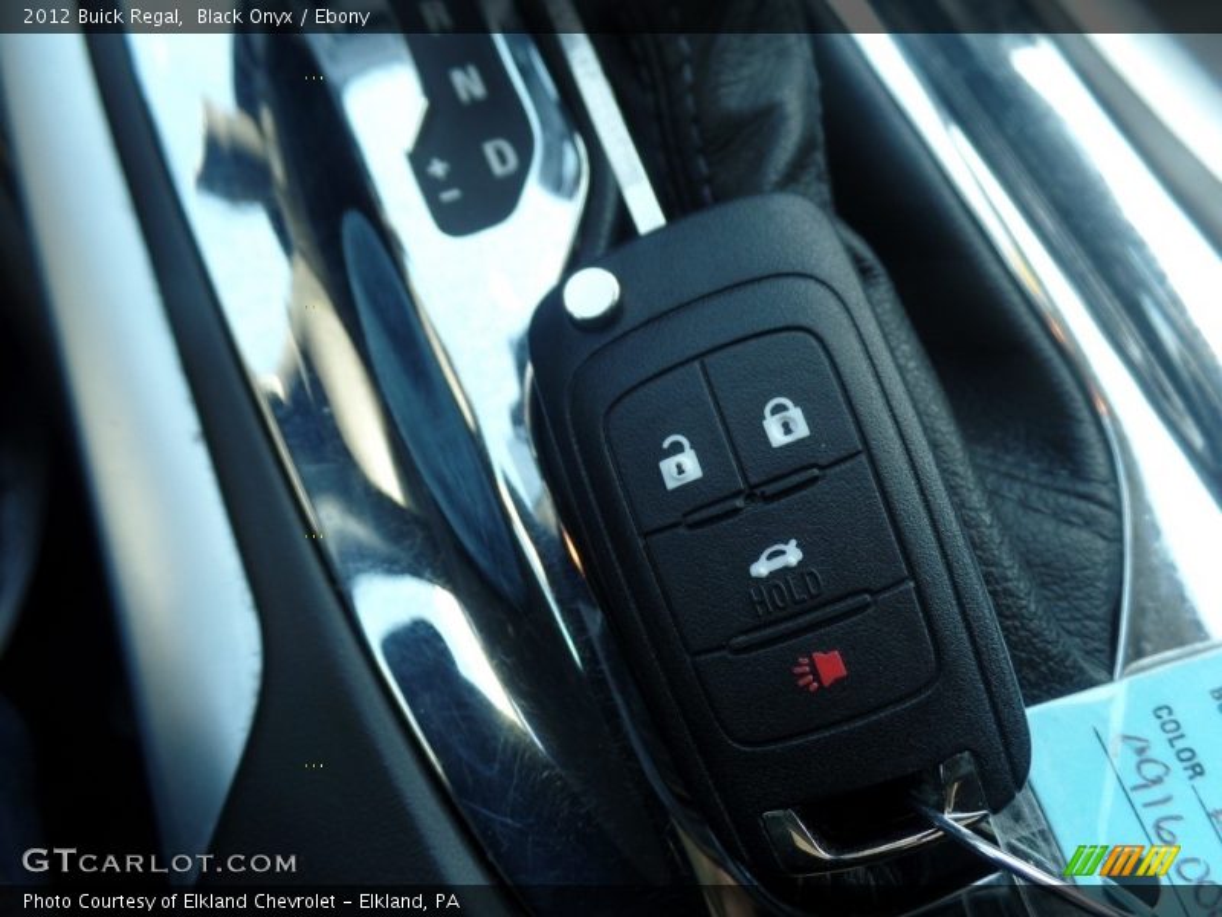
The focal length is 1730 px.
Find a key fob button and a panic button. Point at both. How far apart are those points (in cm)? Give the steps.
Key fob button: pixel (779, 558), depth ≈ 17.8 cm
Panic button: pixel (822, 671), depth ≈ 17.7 cm
Gap in the image plane ≈ 1.2 cm
Depth gap = 17.8 − 17.7 = 0.1 cm
Total distance = √(gap in the image plane² + depth gap²) = √(1.2² + 0.1²) = 1.2 cm
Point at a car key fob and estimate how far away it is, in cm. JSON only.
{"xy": [769, 535], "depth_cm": 17.8}
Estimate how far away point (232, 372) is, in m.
0.194
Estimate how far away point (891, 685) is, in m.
0.177
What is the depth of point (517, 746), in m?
0.190
